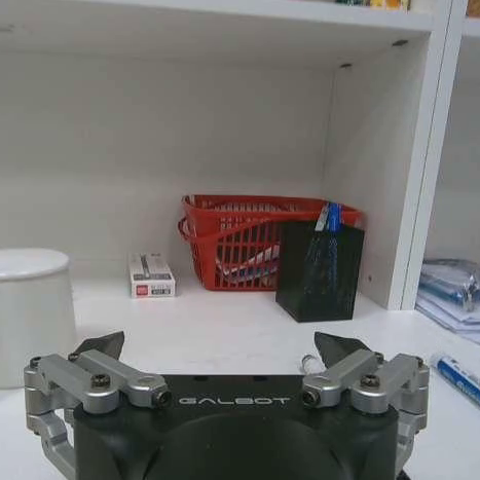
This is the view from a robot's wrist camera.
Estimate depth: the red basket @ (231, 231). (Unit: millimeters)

Its depth is about 514 mm.

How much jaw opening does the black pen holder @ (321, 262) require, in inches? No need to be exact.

It measures about 4 in.

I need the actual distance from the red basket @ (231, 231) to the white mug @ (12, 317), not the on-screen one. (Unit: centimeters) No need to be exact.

Around 29 cm, point to point.

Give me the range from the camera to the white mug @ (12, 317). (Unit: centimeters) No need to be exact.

30 cm from the camera.

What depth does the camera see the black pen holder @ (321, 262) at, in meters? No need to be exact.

The camera is 0.46 m from the black pen holder @ (321, 262).

